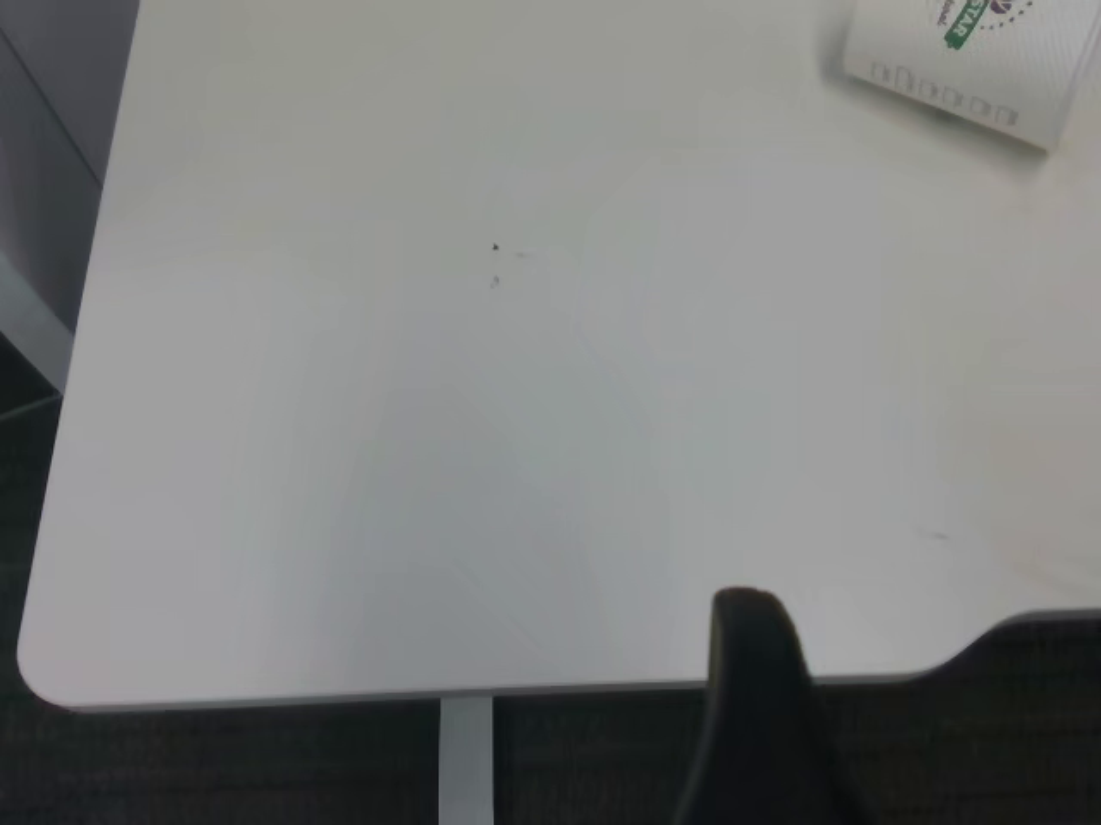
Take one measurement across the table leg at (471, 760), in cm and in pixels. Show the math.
Actual size ≈ 6.8 cm
Opposite edges: (439, 760), (492, 760)
Size in the image = 492 - 439 = 53 px
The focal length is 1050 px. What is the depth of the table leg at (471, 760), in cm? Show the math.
Distance from the camera = focal length · actual size / size in the image = 1050 · 6.8 / 53 = 134.7 cm
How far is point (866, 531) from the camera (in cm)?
49.5
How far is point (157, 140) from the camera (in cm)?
61.0
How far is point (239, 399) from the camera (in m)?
0.536
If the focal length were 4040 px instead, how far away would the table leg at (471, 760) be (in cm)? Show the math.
Distance from the camera = focal length · actual size / size in the image = 4040 · 6.8 / 53 = 518.3 cm
